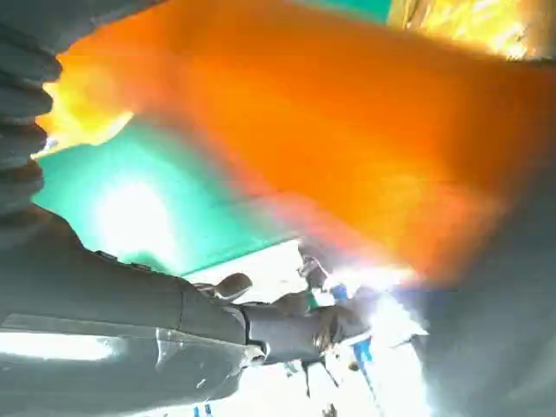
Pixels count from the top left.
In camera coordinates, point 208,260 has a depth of 757 millimetres.
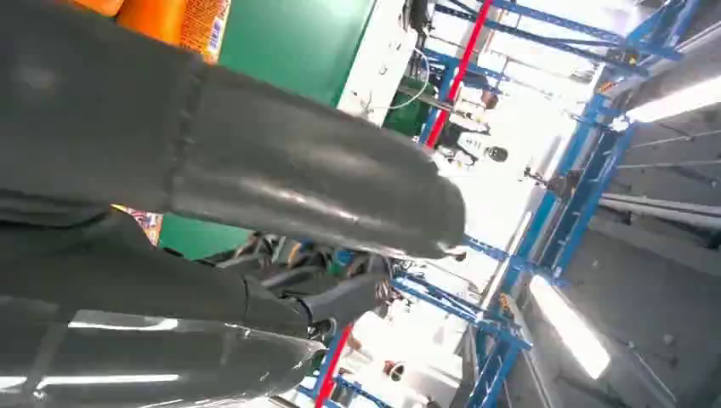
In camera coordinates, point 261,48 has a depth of 526 millimetres.
